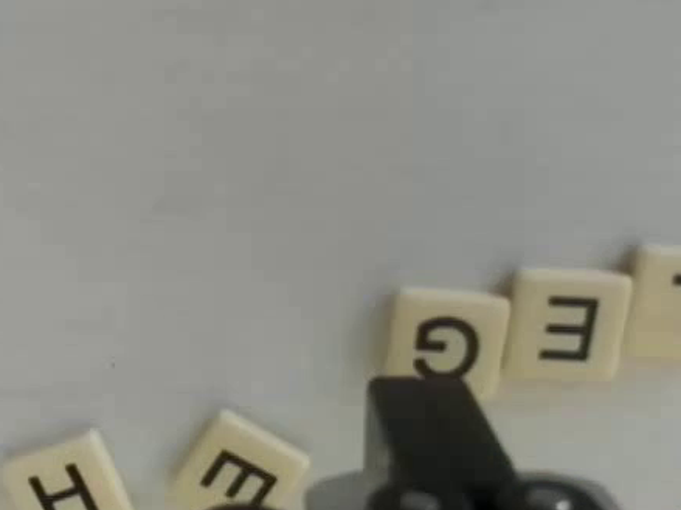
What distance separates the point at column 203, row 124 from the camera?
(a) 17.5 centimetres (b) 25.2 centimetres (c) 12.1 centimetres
a
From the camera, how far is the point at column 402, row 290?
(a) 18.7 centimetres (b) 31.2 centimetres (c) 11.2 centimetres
a
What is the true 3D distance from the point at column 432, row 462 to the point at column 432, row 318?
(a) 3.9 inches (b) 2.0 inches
b
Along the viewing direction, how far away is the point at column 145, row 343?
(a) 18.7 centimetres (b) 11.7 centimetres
a
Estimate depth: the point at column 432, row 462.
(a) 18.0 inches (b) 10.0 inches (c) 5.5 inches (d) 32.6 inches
c
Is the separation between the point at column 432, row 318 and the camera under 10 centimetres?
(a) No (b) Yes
a
